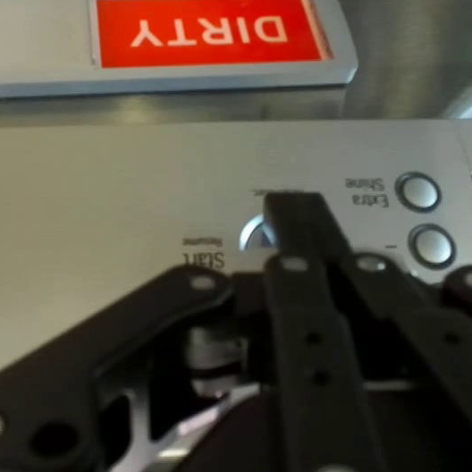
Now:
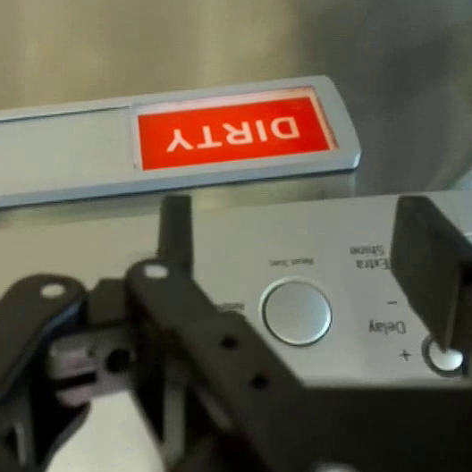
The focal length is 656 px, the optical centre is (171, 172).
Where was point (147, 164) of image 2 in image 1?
[106, 61]
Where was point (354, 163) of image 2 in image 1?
[348, 77]
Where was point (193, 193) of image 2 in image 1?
[161, 100]
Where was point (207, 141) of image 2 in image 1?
[180, 38]
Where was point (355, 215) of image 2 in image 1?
[350, 142]
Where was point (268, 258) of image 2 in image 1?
[251, 187]
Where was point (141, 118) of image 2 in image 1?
[101, 2]
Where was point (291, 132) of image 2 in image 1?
[278, 35]
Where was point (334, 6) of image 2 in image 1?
out of view
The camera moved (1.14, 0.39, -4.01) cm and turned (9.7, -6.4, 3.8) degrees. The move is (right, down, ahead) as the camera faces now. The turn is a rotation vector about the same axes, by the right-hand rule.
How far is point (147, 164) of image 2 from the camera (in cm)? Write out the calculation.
In image 1: (106, 61)
Lens distortion: small
With the camera's turn undone = (106, 61) rotated by (-9.7, 6.4, -3.8) degrees = (177, 175)
Parallax in x = 177 - 147 = 30 px
Pixels from centre = 177 - 171 = 6 px
Depth = (focal length × move right - pixels from centre × move ahead) / parallax = (656 × 1.14 - 6 × (-4.01)) / 30 = (747.84 - (-24.06)) / 30 = 771.9 / 30 = 25.7 cm
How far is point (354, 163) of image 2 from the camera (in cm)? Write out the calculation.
In image 1: (348, 77)
Lens distortion: small
With the camera's turn undone = (348, 77) rotated by (-9.7, 6.4, -3.8) degrees = (424, 173)
Parallax in x = 424 - 354 = 70 px
Pixels from centre = 424 - 171 = 253 px
Depth = (focal length × move right - pixels from centre × move ahead) / parallax = (656 × 1.14 - 253 × (-4.01)) / 70 = (747.84 - (-1014.53)) / 70 = 1762.37 / 70 = 25.2 cm
